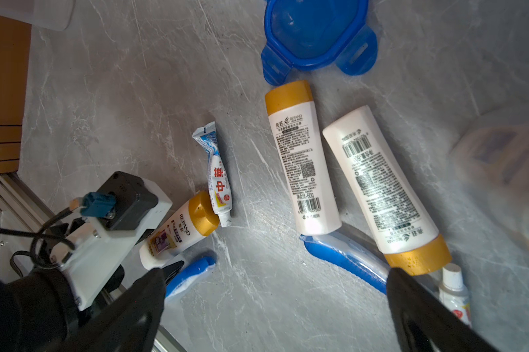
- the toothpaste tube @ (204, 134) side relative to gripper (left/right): left
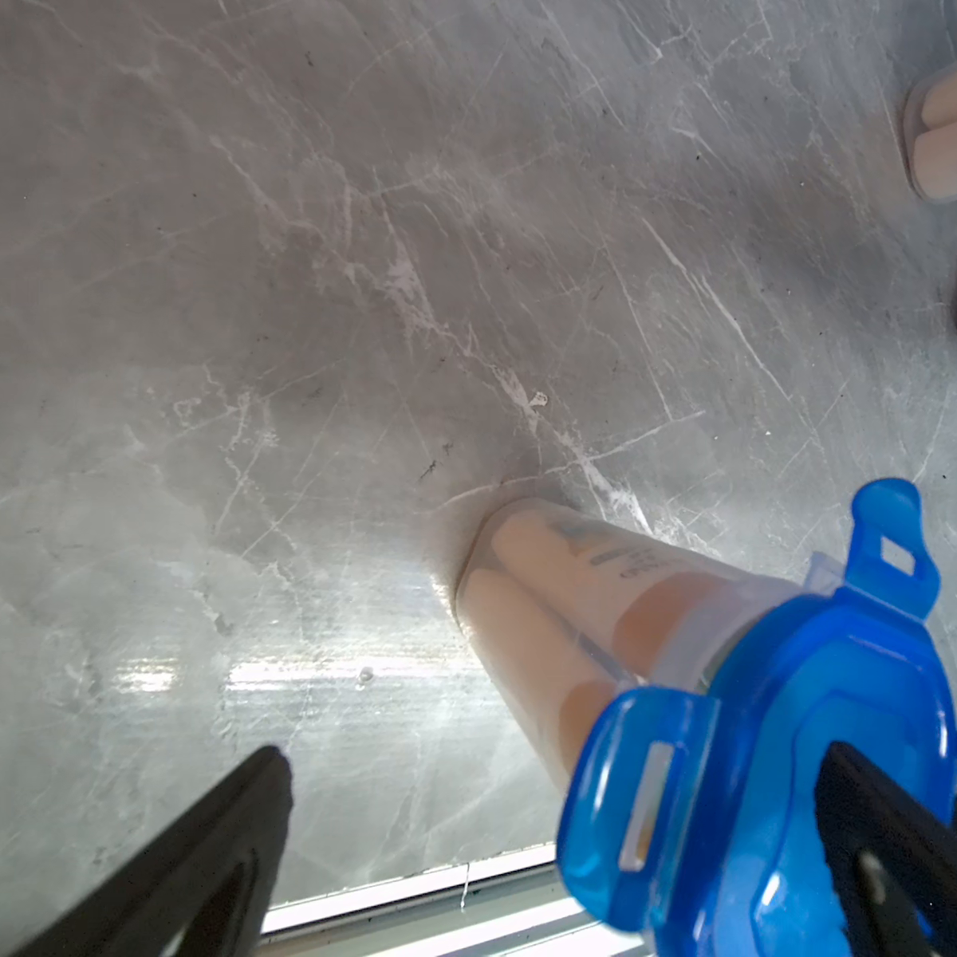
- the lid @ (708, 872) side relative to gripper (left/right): right
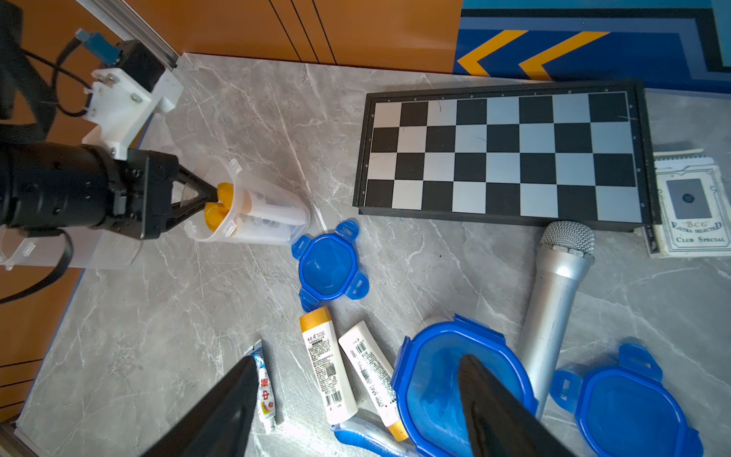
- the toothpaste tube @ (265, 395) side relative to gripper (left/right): left
